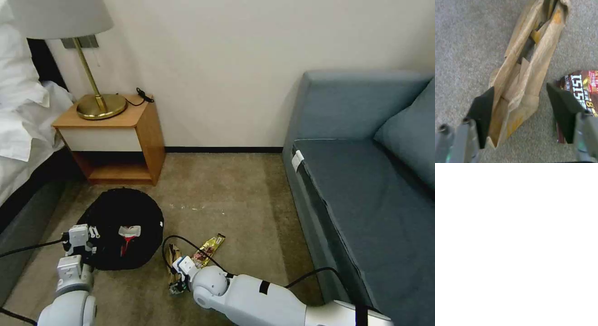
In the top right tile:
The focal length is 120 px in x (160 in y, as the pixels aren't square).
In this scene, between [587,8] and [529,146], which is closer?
[529,146]

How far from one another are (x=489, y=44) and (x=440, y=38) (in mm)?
89

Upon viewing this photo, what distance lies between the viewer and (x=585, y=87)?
16.7cm

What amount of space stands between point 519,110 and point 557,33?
96 millimetres

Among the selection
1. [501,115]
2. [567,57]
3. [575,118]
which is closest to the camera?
[575,118]

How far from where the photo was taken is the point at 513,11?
205 millimetres

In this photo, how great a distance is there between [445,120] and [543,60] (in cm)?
16.2

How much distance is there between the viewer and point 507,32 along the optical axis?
19.7cm

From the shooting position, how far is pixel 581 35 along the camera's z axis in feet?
0.637

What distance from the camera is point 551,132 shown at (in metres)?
0.167

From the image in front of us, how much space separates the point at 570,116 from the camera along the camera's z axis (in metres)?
0.086

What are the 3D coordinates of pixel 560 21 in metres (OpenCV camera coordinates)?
(0.060, -0.061, 0.157)

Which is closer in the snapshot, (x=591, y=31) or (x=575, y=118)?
(x=575, y=118)

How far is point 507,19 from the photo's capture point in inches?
7.93

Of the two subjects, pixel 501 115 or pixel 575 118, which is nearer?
pixel 575 118

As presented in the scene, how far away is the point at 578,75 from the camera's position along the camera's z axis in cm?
17.4

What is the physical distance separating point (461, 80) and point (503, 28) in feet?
0.313

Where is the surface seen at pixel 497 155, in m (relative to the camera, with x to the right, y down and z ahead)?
(-0.027, 0.078, 0.162)

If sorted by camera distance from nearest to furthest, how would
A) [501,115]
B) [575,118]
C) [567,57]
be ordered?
[575,118]
[501,115]
[567,57]

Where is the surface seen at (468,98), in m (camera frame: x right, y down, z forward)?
(-0.075, 0.020, 0.177)

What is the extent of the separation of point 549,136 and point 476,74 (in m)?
0.131

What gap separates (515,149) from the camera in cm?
16.3

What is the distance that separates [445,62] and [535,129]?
0.167m
